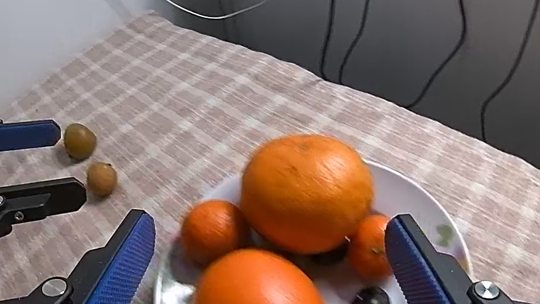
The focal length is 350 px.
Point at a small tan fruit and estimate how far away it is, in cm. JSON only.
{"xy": [101, 174], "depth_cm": 26.1}
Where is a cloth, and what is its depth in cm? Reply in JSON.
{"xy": [177, 107], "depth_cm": 33.8}
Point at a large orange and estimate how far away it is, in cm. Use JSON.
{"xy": [307, 187], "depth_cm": 16.2}
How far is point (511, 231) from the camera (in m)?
0.203
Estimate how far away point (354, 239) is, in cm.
18.8
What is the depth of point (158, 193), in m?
0.267
